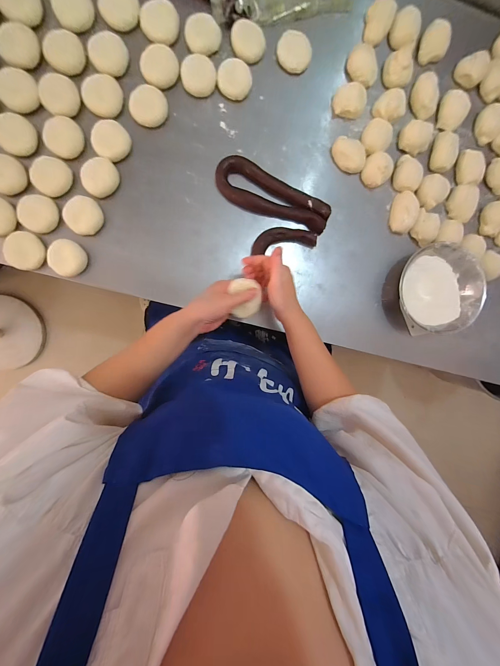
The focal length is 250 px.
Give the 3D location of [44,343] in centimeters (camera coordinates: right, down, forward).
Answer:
(-99.8, 4.9, 123.0)

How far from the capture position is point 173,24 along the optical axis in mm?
482

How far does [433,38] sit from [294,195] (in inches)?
17.41

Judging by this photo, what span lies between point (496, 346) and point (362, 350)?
1.200 ft

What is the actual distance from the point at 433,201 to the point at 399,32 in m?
0.350

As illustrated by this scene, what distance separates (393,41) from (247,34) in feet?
1.028

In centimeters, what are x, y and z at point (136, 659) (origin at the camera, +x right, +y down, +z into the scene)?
(-5.4, 15.7, 12.1)

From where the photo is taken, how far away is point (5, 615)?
0.129m

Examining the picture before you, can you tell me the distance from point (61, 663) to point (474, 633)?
9.32 inches

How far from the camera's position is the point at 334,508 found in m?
0.203

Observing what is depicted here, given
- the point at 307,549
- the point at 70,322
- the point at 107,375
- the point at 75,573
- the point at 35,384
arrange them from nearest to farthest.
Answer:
the point at 75,573, the point at 307,549, the point at 35,384, the point at 107,375, the point at 70,322

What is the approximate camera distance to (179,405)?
28.1cm

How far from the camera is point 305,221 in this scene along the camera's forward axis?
21.07 inches

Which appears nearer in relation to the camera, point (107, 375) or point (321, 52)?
point (107, 375)

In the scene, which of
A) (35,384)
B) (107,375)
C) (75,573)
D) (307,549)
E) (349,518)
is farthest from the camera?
(107,375)

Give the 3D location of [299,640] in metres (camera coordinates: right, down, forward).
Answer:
(0.028, 0.171, 0.140)

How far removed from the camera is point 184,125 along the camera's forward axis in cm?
50.2

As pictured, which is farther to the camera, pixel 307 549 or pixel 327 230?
pixel 327 230

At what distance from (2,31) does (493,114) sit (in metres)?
0.977

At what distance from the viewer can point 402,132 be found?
1.763 feet

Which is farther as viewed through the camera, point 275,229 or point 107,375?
point 275,229

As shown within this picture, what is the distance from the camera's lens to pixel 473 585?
18.4cm

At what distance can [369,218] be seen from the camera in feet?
1.839
